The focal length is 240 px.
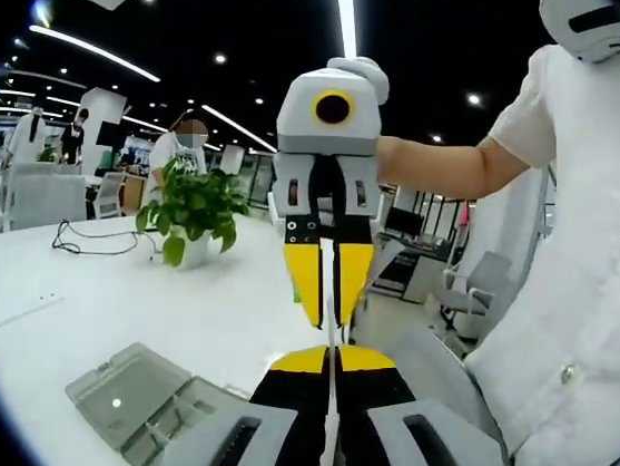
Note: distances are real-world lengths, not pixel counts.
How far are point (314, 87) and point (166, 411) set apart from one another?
332 millimetres

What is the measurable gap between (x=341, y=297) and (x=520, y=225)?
88.17 inches

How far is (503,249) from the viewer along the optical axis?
5.249 feet

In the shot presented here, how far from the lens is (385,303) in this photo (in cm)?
252.6

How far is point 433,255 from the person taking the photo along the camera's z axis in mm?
2666

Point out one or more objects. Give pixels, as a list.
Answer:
- box [136,404]

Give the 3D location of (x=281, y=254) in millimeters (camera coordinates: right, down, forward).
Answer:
(-134, 99, 1075)

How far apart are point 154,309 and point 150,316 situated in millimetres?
27

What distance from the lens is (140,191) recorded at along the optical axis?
367.0 centimetres

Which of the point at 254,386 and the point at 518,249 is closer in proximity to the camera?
the point at 254,386

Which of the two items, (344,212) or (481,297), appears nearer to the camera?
(344,212)

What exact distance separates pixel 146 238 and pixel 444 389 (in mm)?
1008

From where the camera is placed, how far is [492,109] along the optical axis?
7.418 ft

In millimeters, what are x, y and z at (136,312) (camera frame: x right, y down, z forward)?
(-354, 153, 357)

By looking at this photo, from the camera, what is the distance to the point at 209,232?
69.0cm

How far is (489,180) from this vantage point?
11.24 inches

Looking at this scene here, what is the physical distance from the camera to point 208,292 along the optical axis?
544 mm

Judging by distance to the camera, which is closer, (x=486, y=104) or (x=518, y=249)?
(x=518, y=249)
